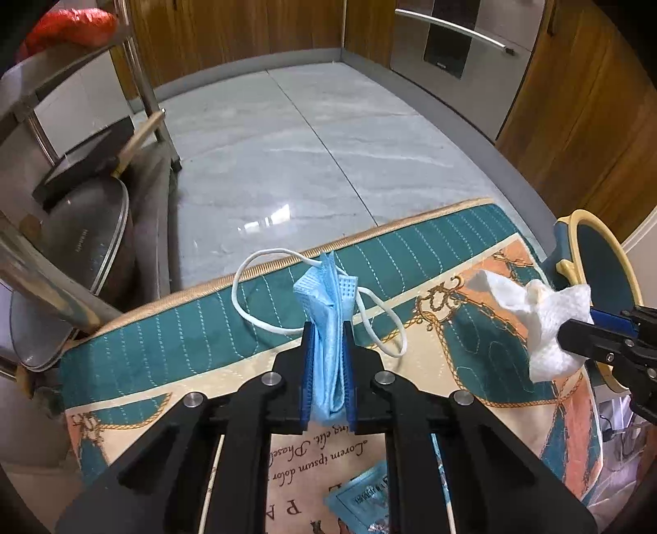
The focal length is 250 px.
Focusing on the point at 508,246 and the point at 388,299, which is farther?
the point at 508,246

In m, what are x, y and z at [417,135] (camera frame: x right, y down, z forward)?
(0.295, -0.430, 0.693)

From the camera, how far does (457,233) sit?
206mm

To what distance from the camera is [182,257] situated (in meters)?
0.461

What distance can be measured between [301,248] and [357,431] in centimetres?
42.4

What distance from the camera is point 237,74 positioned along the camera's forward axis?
97.4 cm

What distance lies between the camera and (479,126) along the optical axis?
1.829ft

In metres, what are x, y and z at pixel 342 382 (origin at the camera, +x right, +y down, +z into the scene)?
(0.007, 0.044, 0.092)

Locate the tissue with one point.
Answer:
(542,316)

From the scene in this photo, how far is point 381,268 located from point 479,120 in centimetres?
70.1

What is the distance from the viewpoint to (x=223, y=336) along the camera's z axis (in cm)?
16.2

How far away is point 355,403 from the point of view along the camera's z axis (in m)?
0.071

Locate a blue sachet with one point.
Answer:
(361, 499)

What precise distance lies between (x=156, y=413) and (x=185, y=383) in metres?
0.038

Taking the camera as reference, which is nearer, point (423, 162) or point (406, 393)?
point (406, 393)

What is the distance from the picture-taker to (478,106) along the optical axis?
1.711 ft

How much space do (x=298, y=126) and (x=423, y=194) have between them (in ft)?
1.423

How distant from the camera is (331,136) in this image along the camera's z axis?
66.3 cm

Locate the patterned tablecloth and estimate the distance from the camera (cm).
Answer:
[205, 349], 15.6 cm

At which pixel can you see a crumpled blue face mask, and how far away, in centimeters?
(327,296), 12.0 centimeters

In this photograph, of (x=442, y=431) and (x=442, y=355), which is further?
(x=442, y=355)
